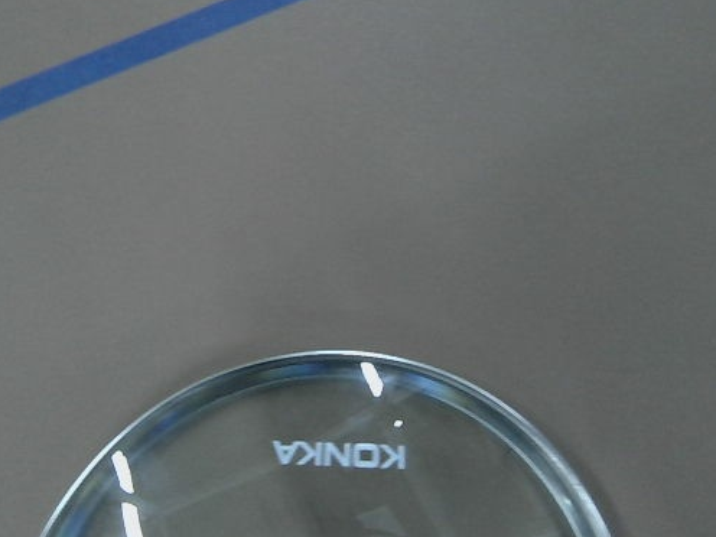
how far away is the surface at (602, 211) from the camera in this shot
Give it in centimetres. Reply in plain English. The surface at (602, 211) is at a depth of 22.3 cm.
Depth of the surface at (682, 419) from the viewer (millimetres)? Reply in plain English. From the viewpoint of this photo, the surface at (682, 419) is 213 mm away.
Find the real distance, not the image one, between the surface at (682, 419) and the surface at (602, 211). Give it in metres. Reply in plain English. The distance from the surface at (682, 419) to the surface at (602, 211) is 0.071 m.
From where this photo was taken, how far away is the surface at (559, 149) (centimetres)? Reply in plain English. The z-distance from the camera to the surface at (559, 149) is 22.5 cm.
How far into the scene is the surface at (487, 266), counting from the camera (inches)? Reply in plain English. Relative to the camera, the surface at (487, 266) sits at a depth of 8.5 in.
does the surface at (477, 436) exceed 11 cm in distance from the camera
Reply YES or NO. YES.
